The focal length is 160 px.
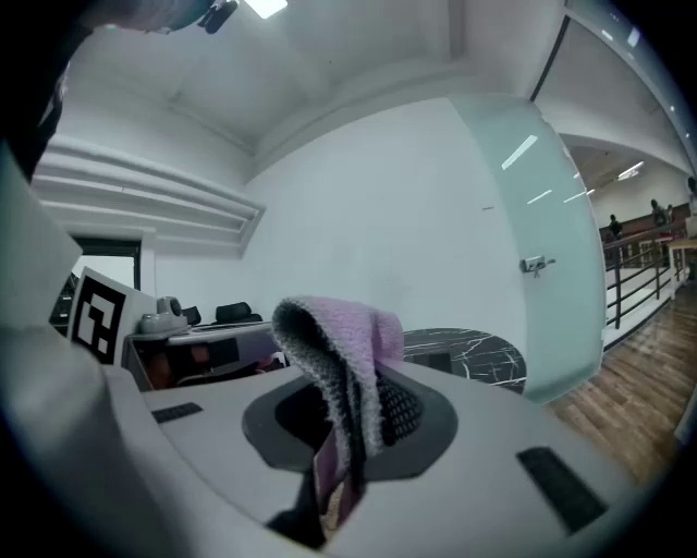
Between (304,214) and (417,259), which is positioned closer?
(417,259)

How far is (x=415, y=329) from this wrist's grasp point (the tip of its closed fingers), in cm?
106.2

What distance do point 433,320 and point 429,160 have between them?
1.105 metres

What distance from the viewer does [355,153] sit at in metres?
1.134

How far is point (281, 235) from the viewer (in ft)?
4.637

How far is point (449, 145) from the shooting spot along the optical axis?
2.906ft

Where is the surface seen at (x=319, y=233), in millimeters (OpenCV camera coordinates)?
(-266, -357, 1271)

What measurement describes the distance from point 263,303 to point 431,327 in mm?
1532

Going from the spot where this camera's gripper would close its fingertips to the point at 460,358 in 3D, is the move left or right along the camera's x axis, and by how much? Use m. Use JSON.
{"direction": "right", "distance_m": 0.429}

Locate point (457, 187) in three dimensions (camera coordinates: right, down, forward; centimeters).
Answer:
(69.5, -60.1, 90.2)

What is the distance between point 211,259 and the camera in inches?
53.32

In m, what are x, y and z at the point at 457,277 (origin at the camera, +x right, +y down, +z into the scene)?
(0.662, -0.008, 0.937)

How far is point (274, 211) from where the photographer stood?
1.440m

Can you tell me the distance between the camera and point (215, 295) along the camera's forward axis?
52.63 inches

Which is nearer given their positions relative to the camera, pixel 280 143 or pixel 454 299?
pixel 454 299

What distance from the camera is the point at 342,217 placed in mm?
1196

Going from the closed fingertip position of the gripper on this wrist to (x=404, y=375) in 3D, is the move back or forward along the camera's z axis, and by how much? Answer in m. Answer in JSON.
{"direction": "back", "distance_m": 0.031}

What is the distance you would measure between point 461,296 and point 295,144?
2065 mm

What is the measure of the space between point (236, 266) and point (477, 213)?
7.299ft

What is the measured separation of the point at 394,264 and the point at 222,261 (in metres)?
1.694

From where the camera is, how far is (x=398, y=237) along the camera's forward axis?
106.5 cm

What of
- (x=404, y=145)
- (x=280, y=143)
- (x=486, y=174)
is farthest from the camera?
(x=280, y=143)

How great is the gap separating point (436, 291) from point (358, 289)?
525mm

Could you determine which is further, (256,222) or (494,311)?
(256,222)

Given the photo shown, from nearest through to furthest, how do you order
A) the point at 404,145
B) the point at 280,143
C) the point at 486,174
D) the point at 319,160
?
the point at 486,174
the point at 404,145
the point at 319,160
the point at 280,143

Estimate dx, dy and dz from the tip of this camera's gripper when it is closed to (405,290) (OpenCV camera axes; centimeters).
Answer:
(35.6, 2.6, 95.3)

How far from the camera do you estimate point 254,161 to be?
1.664 meters
